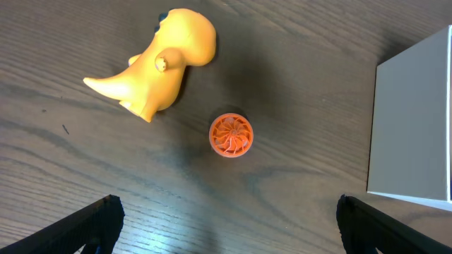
Prompt: To touch the orange toy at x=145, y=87 and then the orange disc, should the gripper travel to the right or left?
Response: Right.

Prompt: Starting from the centre of the picture, which direction leads toward the orange toy, right or left?
Response: Left.

Prompt: In pixel coordinates where y counts downward from the top row, which of the orange toy or the orange disc has the smaller y value?
Response: The orange toy.

